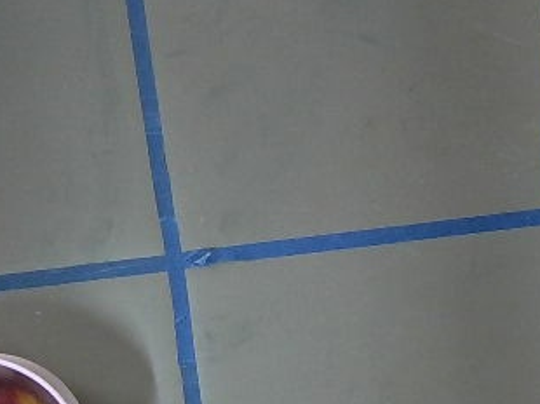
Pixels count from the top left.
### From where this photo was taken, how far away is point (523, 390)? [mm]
Looking through the camera, point (523, 390) is about 474 millimeters away.

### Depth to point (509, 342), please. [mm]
In this image, the depth of point (509, 342) is roughly 472 millimeters.

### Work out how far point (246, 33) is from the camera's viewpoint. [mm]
Relative to the camera, point (246, 33) sits at a depth of 467 millimeters.

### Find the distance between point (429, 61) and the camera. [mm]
The scene depth at point (429, 61) is 463 millimeters.

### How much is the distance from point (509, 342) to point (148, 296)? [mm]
Point (148, 296) lies at a distance from point (509, 342) of about 216 millimeters.

